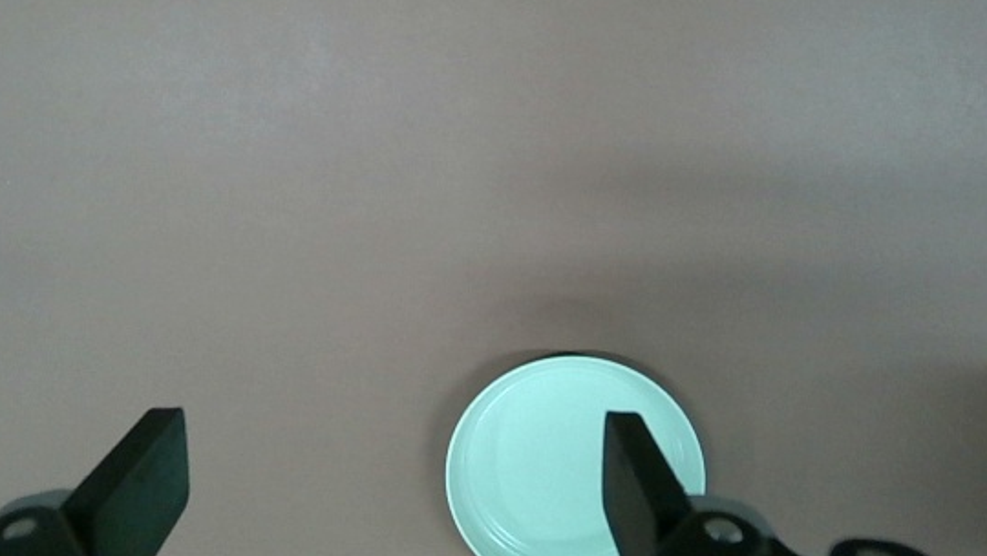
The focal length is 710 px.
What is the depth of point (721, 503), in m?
0.530
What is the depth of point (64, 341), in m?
0.559
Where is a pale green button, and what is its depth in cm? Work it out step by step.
Position in the image: (525, 463)
Endpoints: (477, 553), (655, 382)
Size in pixels = √((655 - 477)² + (553 - 382)²) = 247 px
True size ≈ 18.8 cm
Distance = focal length × true size / size in pixels = 710 × 18.8 / 247 = 54.0 cm
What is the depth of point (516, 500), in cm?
54.7
